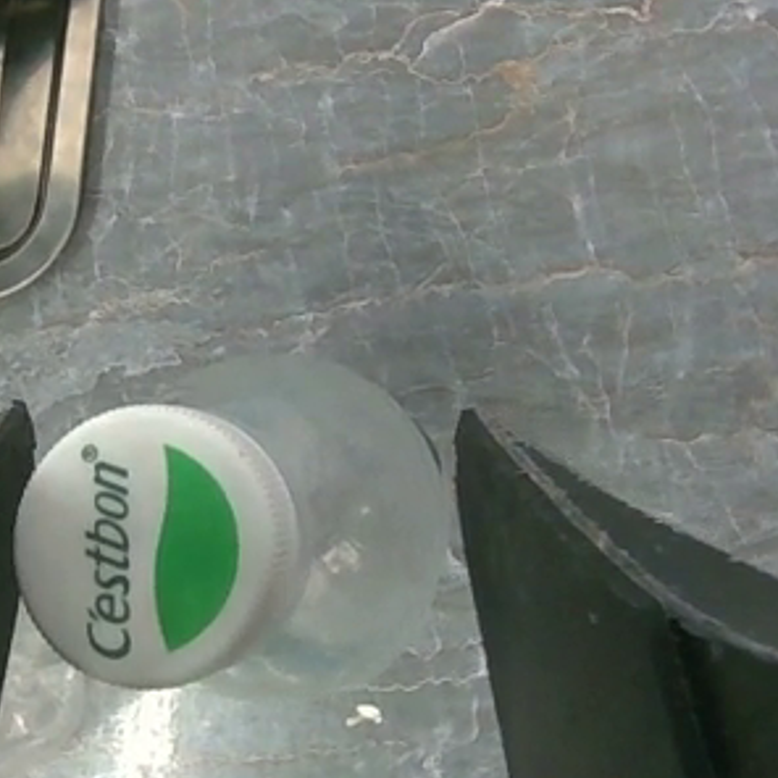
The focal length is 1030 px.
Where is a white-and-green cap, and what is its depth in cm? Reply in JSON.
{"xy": [153, 521], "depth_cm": 11.3}
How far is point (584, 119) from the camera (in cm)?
34.1
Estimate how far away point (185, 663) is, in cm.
11.1
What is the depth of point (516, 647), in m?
0.116
